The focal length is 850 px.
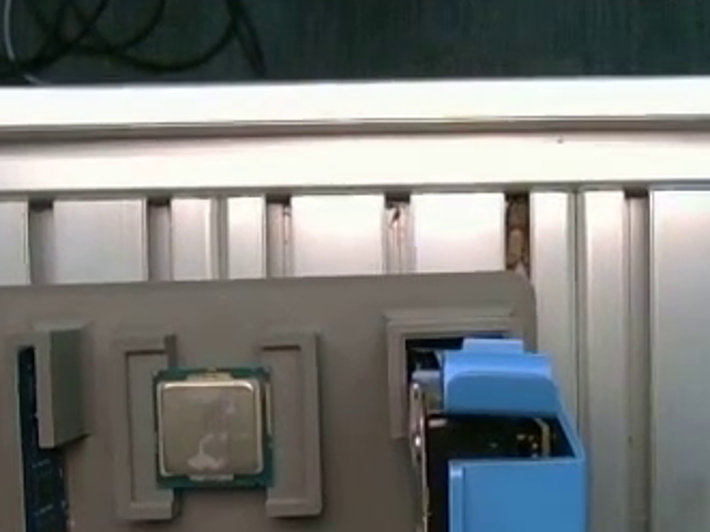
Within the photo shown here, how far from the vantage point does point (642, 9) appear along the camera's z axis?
111.7cm

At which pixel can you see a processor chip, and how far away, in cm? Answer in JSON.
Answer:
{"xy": [211, 427], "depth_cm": 26.7}

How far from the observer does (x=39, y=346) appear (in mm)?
262

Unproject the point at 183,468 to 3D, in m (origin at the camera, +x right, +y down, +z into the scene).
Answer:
(-0.054, 0.064, 0.269)

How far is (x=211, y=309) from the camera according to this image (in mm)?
280

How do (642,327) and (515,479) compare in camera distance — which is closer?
(515,479)

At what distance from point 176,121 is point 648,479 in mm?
199

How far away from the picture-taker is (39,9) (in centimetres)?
118.9

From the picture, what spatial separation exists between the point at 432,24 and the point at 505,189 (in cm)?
90.4

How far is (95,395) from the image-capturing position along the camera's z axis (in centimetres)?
28.0

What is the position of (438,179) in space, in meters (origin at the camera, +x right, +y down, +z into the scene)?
(0.028, -0.029, 0.286)

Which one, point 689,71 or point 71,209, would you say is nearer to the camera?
point 71,209

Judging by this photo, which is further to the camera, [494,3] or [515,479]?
[494,3]

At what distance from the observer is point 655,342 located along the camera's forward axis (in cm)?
27.7

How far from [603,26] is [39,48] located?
2.456 feet

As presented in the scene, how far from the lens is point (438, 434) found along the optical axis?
0.127 metres

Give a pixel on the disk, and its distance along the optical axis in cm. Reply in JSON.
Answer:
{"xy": [515, 511], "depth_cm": 11.9}

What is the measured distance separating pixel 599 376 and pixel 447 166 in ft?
0.287

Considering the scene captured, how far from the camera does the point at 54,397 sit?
0.264 metres
